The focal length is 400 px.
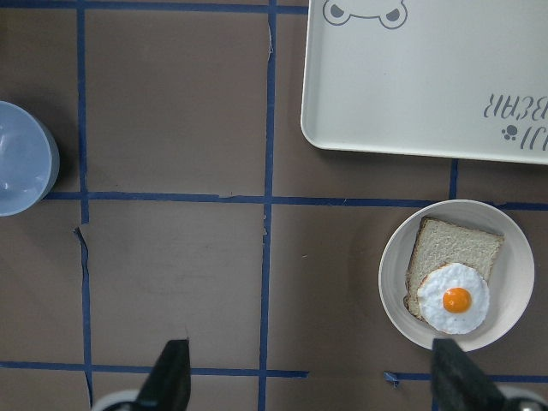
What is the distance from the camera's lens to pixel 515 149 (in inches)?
20.03

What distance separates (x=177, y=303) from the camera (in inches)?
20.96

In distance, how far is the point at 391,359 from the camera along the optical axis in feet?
1.770

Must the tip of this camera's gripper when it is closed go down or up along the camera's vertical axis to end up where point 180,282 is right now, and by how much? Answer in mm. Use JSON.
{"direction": "down", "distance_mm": 44}

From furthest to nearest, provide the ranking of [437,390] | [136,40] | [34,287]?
[34,287]
[136,40]
[437,390]

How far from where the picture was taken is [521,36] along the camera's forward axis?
494 mm

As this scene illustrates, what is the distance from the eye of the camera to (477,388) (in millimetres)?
112

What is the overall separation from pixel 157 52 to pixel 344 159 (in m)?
0.272

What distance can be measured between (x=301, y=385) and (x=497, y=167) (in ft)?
1.276

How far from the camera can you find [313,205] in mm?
518

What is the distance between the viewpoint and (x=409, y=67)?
0.498 metres

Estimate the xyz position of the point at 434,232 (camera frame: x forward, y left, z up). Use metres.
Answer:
(0.500, -0.199, -0.032)

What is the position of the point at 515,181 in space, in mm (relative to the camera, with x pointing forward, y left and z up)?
(515, -311, 34)

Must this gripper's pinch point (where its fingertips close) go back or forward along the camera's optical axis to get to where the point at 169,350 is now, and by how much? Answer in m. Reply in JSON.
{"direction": "back", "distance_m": 0.025}

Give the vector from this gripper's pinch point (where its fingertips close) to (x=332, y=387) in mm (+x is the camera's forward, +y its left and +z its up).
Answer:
(384, -65, -190)

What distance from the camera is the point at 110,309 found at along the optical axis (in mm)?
534

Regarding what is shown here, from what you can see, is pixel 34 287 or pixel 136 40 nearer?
pixel 136 40

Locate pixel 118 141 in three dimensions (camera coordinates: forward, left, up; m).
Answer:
(0.511, 0.203, 0.084)

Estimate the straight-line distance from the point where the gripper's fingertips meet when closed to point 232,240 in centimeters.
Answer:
37.0

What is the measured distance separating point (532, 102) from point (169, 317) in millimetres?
548

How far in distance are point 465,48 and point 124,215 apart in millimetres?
484

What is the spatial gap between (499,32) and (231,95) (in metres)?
0.344

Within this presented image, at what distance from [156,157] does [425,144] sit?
345 mm

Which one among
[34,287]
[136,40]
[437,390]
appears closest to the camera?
[437,390]

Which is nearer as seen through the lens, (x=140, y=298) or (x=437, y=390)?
(x=437, y=390)

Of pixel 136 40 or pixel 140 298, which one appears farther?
pixel 140 298

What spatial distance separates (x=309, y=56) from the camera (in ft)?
1.619
